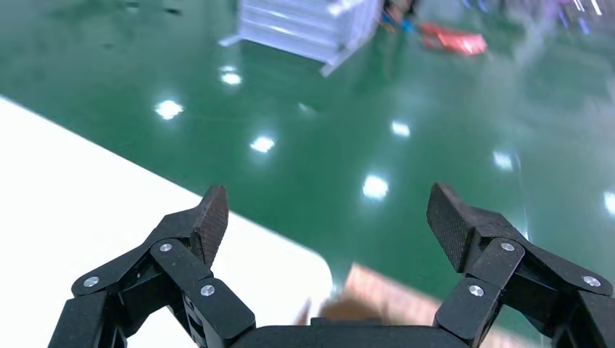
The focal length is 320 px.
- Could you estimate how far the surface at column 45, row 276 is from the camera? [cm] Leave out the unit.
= 44.5
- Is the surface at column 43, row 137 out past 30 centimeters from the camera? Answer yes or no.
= yes
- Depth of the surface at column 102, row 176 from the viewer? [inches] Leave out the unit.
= 22.5
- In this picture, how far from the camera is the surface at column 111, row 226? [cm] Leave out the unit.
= 50.6
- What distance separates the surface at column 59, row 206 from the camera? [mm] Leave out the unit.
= 522
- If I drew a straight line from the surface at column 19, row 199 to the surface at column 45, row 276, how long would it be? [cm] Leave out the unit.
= 17.0
